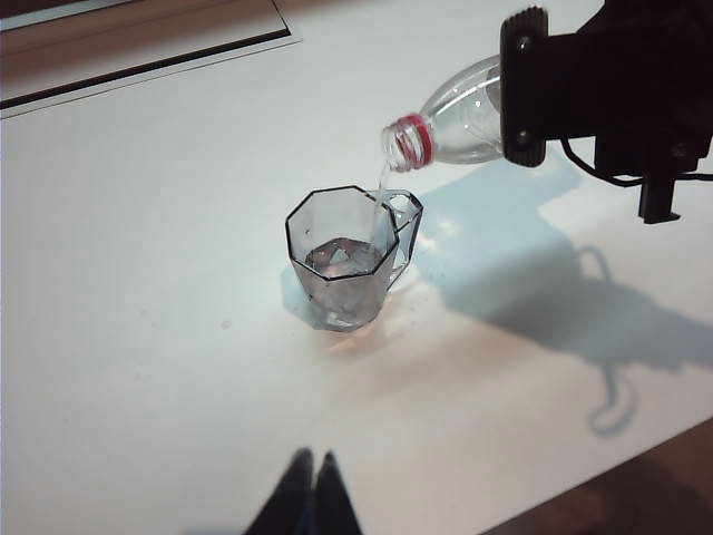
**fingers -> the bottle at column 457, row 127: lateral, vertical, depth? (in metres) Format: JSON Count right and down and forward as positive.**
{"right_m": 0.060, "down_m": -0.009, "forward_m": 0.232}

